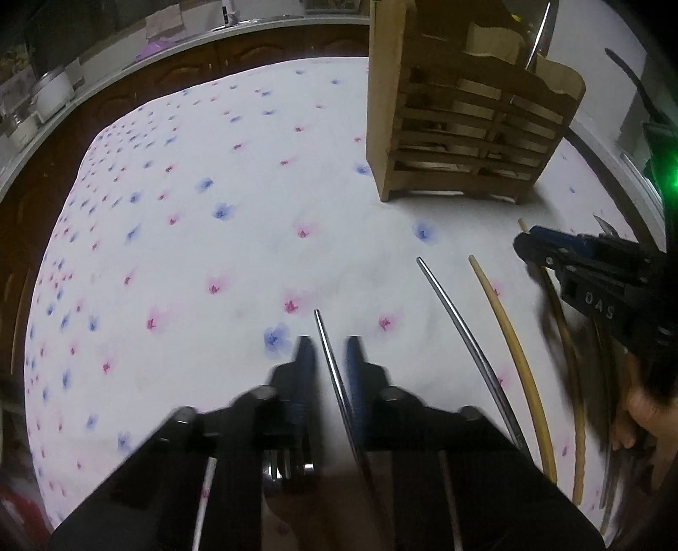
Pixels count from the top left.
<question>How far is the thin silver metal chopstick at (329, 360) from where the picture was taken (centimetres)? Digits only.</question>
<answer>12.3</answer>
<question>Depth reading at the pale yellow chopstick at (504, 326) (centimetres)? Digits only.</question>
<answer>12.8</answer>
<question>Depth check: is pixel (228, 139) in front of pixel (419, 195) from the camera's point of view?</question>
<answer>No.</answer>
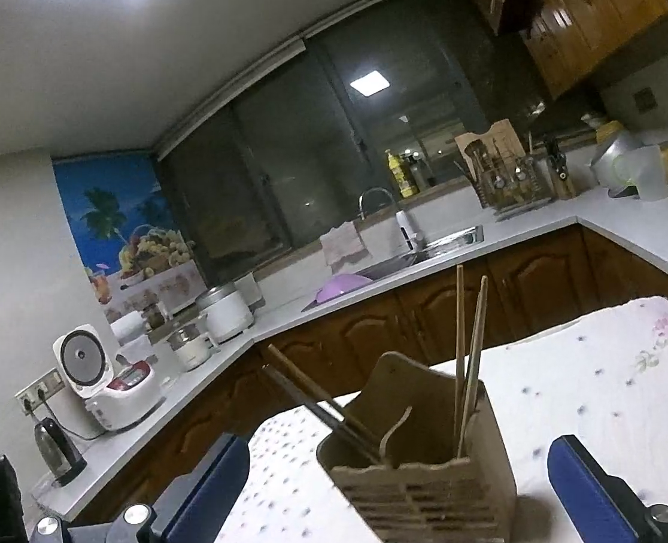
<question>How far is pixel (437, 108) from where the picture was taken (centimetres)? Digits only.</question>
<answer>177.6</answer>
<question>Depth reading at the utensil holder at (430, 487) (centimetres)? Digits only.</question>
<answer>24.6</answer>
<question>Depth check: is the cloth at (657, 398) in front of pixel (275, 293) from the camera's point of view?</question>
<answer>Yes.</answer>
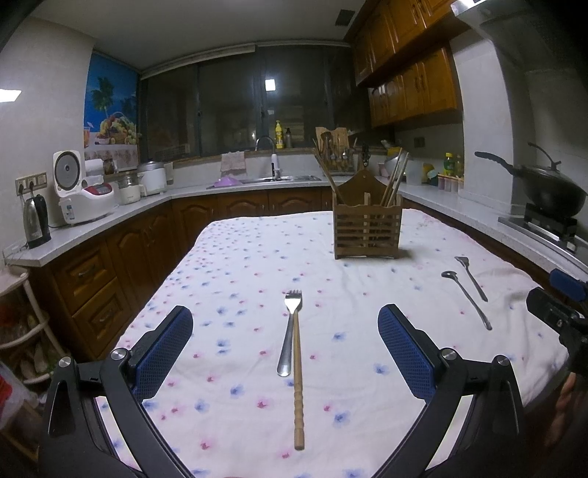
<question>How far is pixel (170, 248) from where the picture was taken (centimetres)? Digits only.</question>
<answer>147.1</answer>
<question>Depth reading at pixel (90, 206) (centimetres)? Digits only.</question>
<answer>81.8</answer>
<question>Depth check: is pixel (401, 356) in front of pixel (424, 116) from the camera's point of view?</question>
<answer>Yes.</answer>
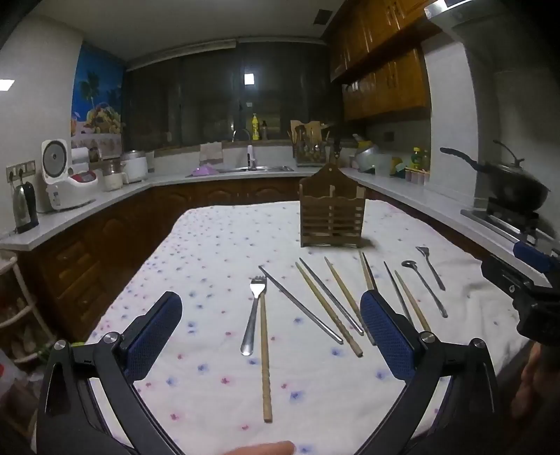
<question>How far is the metal fork at (254, 313) from where the picture was taken (centimetres)? Digits only.</question>
<answer>28.8</answer>
<question>Depth reading at the long wooden chopstick at (265, 357) (centimetres)? Digits only.</question>
<answer>21.6</answer>
<question>Depth check: is pixel (108, 209) in front of pixel (351, 59) from the camera's point of view?</question>
<answer>Yes.</answer>
